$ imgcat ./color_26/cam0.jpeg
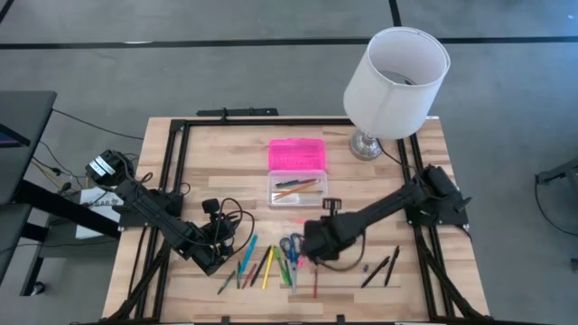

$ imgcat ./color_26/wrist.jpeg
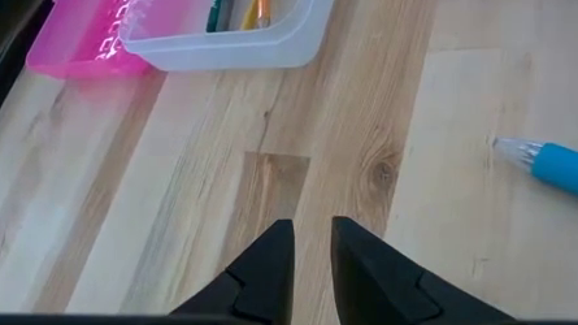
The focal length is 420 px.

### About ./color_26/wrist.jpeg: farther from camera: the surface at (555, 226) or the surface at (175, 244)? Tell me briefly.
The surface at (175, 244) is further.

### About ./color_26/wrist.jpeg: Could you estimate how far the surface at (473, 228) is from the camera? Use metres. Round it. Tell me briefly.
The camera is 0.16m from the surface at (473, 228).

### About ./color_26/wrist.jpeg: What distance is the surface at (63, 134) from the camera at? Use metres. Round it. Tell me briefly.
Looks like 0.32m.

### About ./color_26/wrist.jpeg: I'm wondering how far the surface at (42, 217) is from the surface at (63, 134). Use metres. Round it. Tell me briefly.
Around 0.07m.

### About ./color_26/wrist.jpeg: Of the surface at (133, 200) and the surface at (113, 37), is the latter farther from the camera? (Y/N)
Y

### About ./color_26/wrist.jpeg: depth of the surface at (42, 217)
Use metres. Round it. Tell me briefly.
It's roughly 0.29m from the lens.

